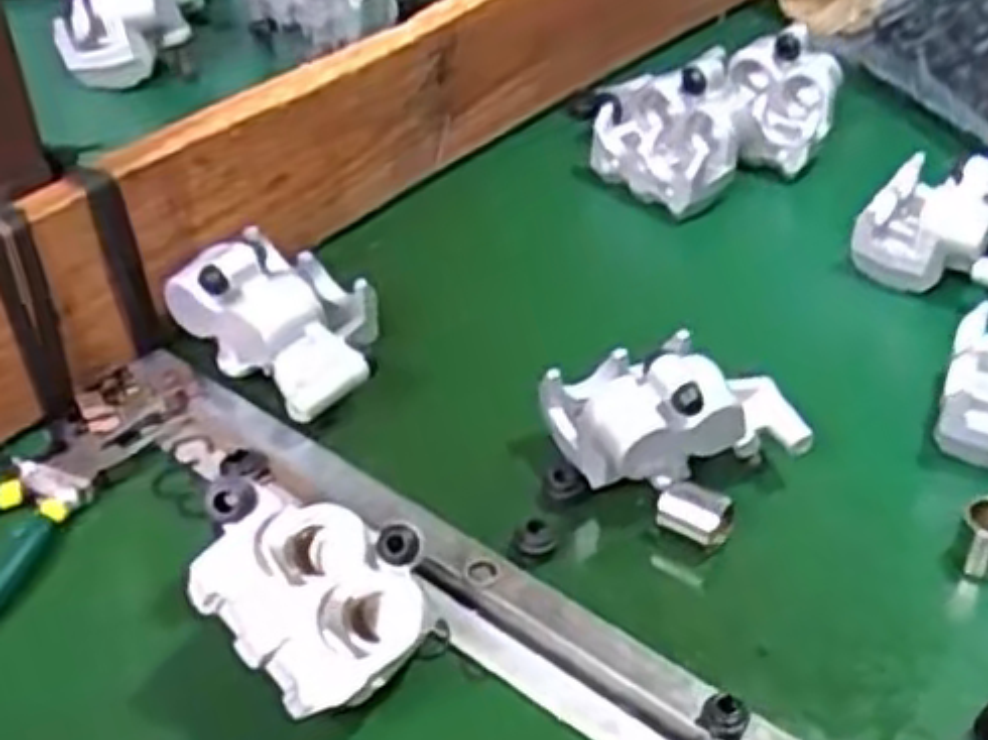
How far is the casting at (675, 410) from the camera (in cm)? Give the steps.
Opposite edges: (552, 441), (777, 385)
True size ≈ 10.1 cm
Size in pixels = √((777 − 552)² + (441 − 385)²) = 232 px
Focal length ≈ 1270 px
Distance = focal length × true size / size in pixels = 1270 × 10.1 / 232 = 55.3 cm
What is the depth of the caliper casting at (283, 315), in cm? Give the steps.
Opposite edges: (191, 259), (368, 377)
True size ≈ 9.7 cm
Size in pixels = √((368 − 191)² + (377 − 259)²) = 213 px
Distance = focal length × true size / size in pixels = 1270 × 9.7 / 213 = 57.8 cm
